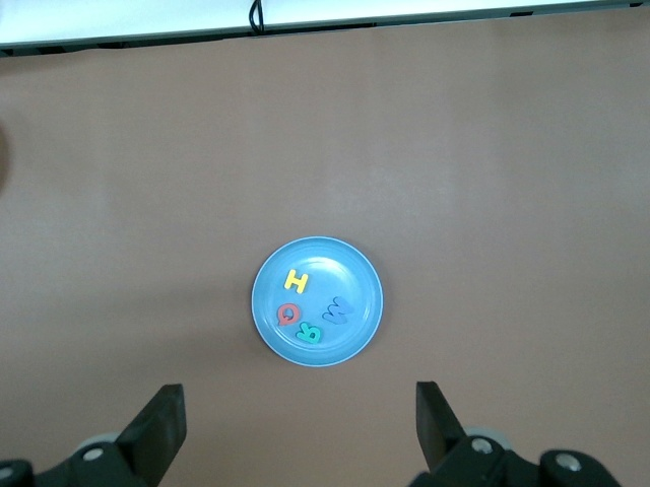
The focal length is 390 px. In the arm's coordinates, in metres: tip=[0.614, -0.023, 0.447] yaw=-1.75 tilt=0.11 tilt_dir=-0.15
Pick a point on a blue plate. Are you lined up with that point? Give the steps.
Blue plate: at (317, 289)
Going straight down, the gripper lands at: (318, 281)
Offset right in the image ≈ -0.003 m
Offset up in the image ≈ -0.014 m
Image right, in the arm's axes = (cos(yaw), sin(yaw)) = (cos(-1.75), sin(-1.75)) = (-0.178, -0.984)
Image up, in the arm's axes = (-sin(yaw), cos(yaw)) = (0.984, -0.178)
Move = offset right × image right + offset up × image up = -0.003 × (-0.178, -0.984) + (-0.014) × (0.984, -0.178) = (-0.013, 0.005) m
Goal = tip + move = (0.614, -0.023) + (-0.013, 0.005) = (0.601, -0.018) m
Length of the move = √((-0.013)² + 0.005²) = 0.014 m
Lined up (within 0.02 m)? 0.014 < 0.02, so yes
